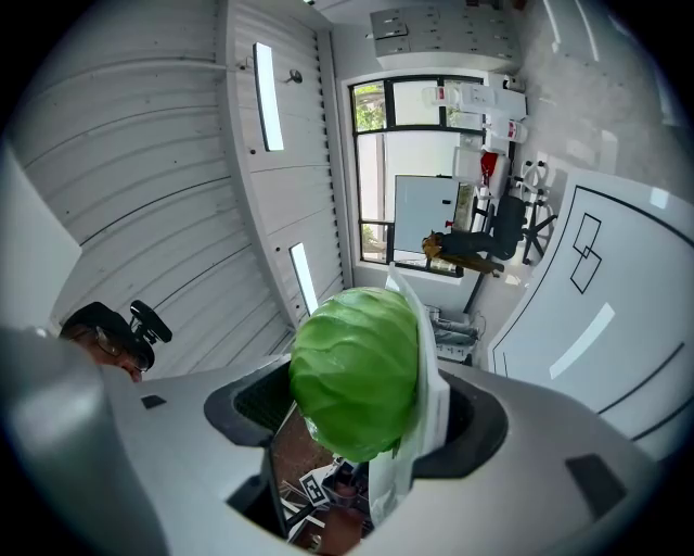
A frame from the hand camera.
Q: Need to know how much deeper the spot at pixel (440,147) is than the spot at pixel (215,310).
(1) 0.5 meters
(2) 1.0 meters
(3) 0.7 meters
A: (3)
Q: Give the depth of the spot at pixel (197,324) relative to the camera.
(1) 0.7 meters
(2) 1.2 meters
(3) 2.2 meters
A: (2)
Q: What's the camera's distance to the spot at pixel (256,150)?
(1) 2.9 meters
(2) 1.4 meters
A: (2)
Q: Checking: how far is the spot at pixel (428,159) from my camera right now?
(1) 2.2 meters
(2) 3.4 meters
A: (1)
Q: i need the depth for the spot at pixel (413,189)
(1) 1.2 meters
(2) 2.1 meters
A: (2)
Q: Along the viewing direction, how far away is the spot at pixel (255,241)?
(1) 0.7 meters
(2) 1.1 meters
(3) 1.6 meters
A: (3)
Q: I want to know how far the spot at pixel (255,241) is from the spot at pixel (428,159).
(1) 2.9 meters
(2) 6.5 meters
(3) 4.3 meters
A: (1)
